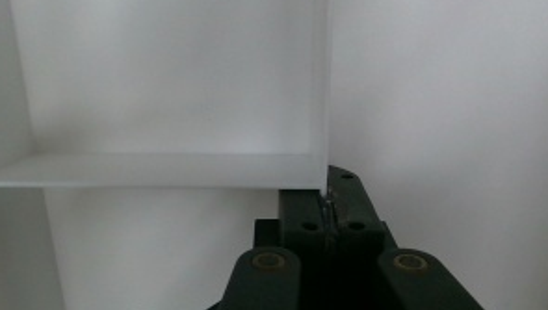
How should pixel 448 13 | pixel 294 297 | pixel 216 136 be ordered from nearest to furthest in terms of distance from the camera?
pixel 294 297
pixel 448 13
pixel 216 136

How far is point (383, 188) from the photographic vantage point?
145mm

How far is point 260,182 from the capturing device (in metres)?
0.10

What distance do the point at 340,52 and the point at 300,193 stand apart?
0.05 metres

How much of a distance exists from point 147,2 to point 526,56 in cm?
11.7

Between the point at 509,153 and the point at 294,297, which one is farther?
the point at 509,153

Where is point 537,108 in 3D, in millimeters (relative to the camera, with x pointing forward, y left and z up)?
(131, -87, 15)

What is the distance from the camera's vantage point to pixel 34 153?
5.80 inches

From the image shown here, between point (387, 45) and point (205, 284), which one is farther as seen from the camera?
point (205, 284)

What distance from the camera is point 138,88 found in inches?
5.36

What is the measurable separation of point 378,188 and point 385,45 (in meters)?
0.05

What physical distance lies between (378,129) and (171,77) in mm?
70

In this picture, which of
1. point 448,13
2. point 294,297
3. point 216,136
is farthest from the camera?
point 216,136

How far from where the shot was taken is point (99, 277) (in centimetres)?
16.3

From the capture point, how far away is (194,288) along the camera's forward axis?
6.34 inches

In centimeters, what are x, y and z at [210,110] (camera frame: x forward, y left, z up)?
(13.8, 2.1, 1.5)

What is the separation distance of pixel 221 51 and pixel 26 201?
0.283ft

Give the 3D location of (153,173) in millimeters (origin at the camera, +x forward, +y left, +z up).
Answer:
(115, 34, -5)

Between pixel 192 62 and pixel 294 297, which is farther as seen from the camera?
pixel 192 62

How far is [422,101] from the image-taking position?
0.13 metres

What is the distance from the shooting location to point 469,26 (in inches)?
4.80

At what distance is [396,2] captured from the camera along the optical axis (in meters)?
0.12

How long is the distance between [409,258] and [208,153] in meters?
0.09
